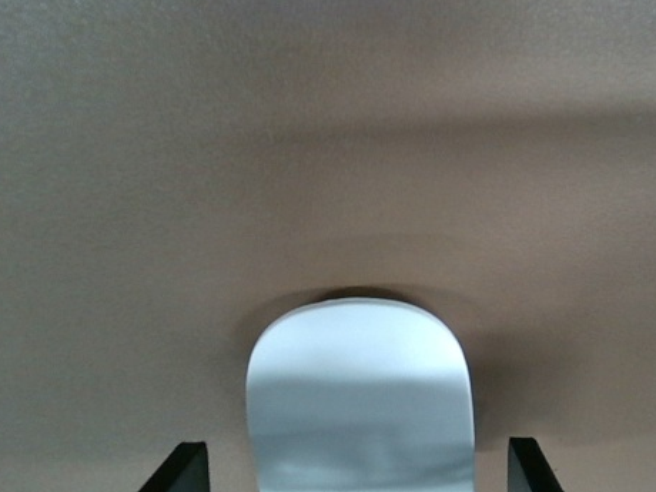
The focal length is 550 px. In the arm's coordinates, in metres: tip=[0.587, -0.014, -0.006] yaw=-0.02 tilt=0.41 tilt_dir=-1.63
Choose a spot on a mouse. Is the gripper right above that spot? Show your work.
Mouse: at (361, 424)
Where the gripper would land: (360, 454)
Offset right in the picture ≈ 0.002 m
Offset up in the picture ≈ 0.021 m
Picture right, in the arm's axes = (cos(yaw), sin(yaw)) = (cos(-0.02), sin(-0.02)) = (1.000, -0.020)
Picture up, in the arm's axes = (-sin(yaw), cos(yaw)) = (0.020, 1.000)
Move = offset right · picture right + offset up · picture up = 0.002 · (1.000, -0.020) + 0.021 · (0.020, 1.000) = (0.002, 0.021) m
Target = tip + move = (0.587, -0.014) + (0.002, 0.021) = (0.589, 0.007) m
Length of the move = √(0.002² + 0.021²) = 0.021 m
Lined up (within 0.02 m)? 0.021 ≥ 0.02, so no
